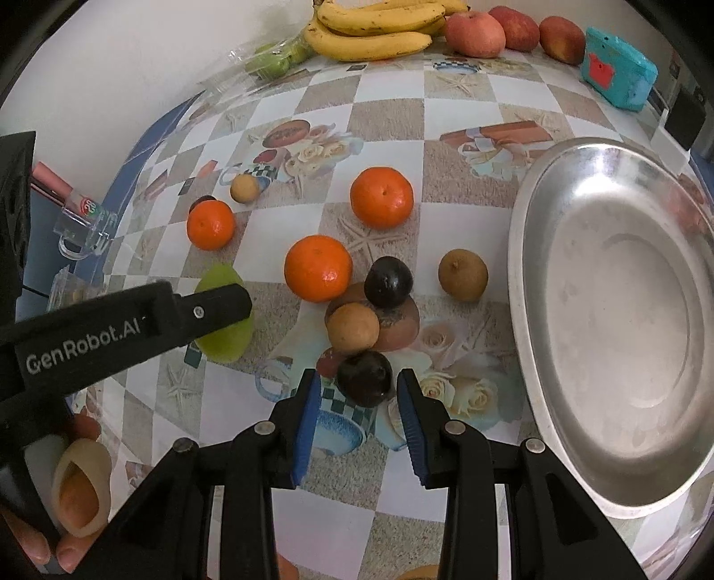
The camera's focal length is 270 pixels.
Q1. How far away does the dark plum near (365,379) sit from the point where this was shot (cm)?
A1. 12.3

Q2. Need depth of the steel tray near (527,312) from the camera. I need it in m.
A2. 0.098

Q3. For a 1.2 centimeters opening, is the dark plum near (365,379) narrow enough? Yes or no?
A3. no

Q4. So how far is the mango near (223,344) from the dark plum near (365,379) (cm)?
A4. 7.6

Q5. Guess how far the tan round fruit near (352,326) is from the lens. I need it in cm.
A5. 13.0

